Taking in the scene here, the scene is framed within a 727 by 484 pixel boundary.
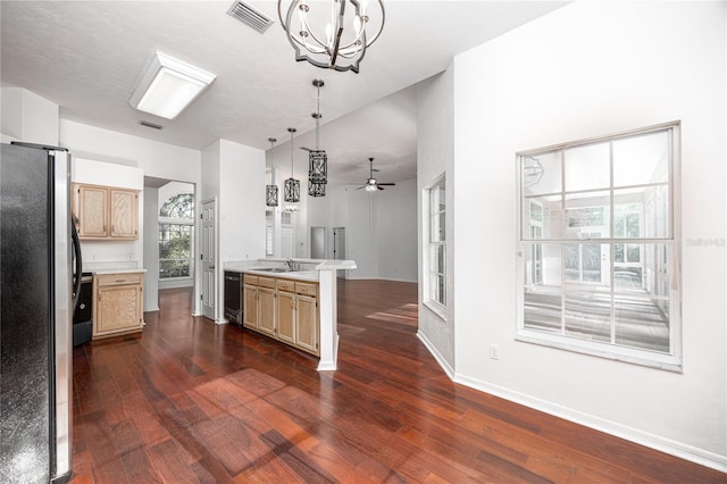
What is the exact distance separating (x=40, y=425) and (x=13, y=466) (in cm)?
18

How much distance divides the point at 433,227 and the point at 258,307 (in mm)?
2624

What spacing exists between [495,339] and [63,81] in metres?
5.09

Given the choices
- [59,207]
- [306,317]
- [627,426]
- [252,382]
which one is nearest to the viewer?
[59,207]

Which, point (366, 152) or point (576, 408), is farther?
point (366, 152)

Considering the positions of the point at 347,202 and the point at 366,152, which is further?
the point at 347,202

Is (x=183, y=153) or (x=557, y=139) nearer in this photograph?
(x=557, y=139)

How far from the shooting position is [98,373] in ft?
9.61

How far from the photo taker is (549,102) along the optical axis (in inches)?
88.4

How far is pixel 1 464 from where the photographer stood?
142cm

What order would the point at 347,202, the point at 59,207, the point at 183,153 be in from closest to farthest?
the point at 59,207
the point at 183,153
the point at 347,202

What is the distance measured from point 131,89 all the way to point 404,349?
4.38 metres

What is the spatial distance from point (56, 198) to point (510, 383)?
130 inches

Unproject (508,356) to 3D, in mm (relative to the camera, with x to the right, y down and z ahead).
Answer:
(1202, 948, 2438)

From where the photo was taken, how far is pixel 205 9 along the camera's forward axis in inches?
86.4

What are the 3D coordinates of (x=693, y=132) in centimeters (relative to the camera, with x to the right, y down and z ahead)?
(198, -66, 176)

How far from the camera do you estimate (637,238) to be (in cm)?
198

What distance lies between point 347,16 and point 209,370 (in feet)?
11.3

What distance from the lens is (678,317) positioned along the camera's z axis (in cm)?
182

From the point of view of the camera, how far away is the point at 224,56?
2752mm

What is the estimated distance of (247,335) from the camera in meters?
4.16

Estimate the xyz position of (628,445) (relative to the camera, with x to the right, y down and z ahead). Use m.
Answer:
(1.69, 1.30, 1.87)

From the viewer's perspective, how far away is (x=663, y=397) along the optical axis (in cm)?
184
